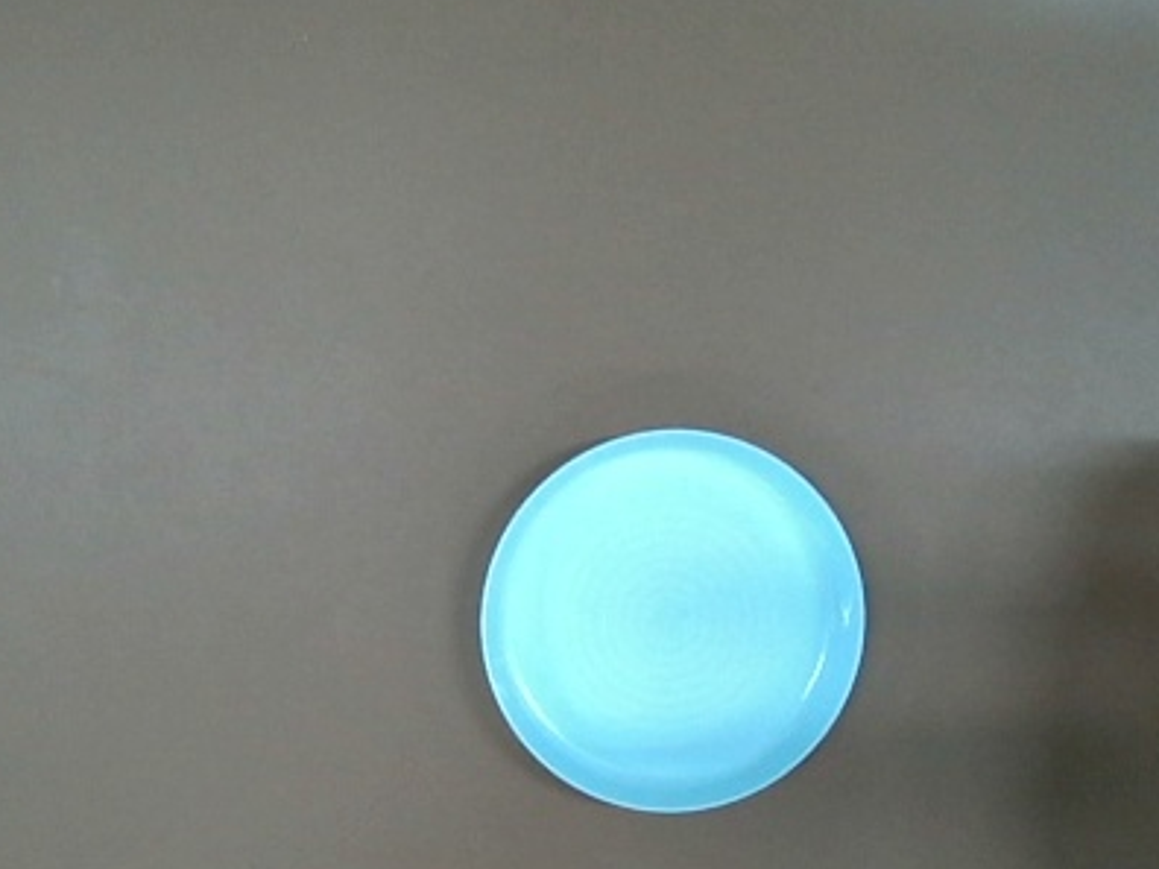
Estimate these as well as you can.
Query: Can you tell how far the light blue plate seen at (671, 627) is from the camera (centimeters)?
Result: About 56.3 centimeters.
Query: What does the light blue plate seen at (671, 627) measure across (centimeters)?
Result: About 18.6 centimeters.
